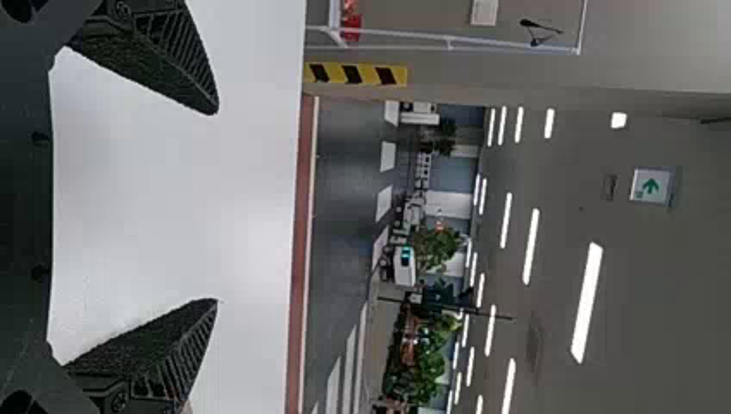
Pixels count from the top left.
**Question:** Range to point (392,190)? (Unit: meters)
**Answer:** 8.492 m

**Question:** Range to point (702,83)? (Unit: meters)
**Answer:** 1.717 m

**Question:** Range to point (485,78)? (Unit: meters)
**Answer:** 1.920 m

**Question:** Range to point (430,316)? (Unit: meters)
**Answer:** 12.903 m

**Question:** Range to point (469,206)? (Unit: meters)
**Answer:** 13.064 m

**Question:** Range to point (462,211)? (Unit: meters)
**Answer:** 13.146 m

